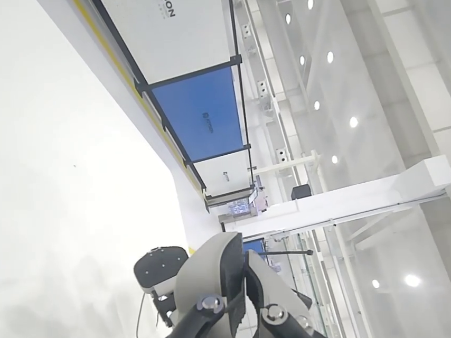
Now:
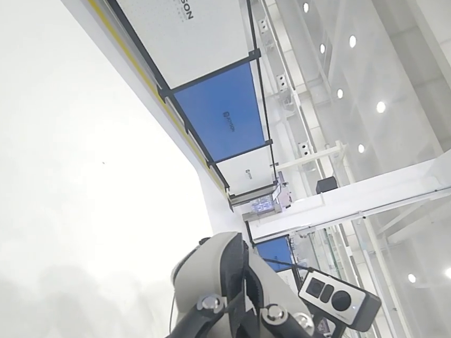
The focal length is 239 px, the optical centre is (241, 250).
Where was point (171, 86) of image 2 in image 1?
[149, 81]
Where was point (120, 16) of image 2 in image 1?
[99, 5]
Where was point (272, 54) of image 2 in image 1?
[254, 60]
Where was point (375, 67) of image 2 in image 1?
[349, 84]
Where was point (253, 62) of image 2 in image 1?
[234, 66]
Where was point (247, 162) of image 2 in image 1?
[225, 164]
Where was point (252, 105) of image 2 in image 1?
[232, 108]
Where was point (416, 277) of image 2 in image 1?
[379, 283]
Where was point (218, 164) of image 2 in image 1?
[196, 164]
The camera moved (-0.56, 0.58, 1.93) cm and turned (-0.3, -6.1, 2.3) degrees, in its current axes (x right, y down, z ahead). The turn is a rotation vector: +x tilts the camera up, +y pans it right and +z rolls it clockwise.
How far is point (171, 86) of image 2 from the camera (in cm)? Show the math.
In image 1: (149, 81)
Lens distortion: small
Without the rotation = (149, 81) rotated by (0.3, 6.1, -2.3) degrees = (170, 88)
Parallax in y = 88 - 86 = 2 px, too small to triangulate
Estimated depth ≈ 199.9 cm
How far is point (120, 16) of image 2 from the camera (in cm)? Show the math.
In image 1: (99, 5)
Lens distortion: too large to triangulate
Estimated depth ≈ 147.6 cm
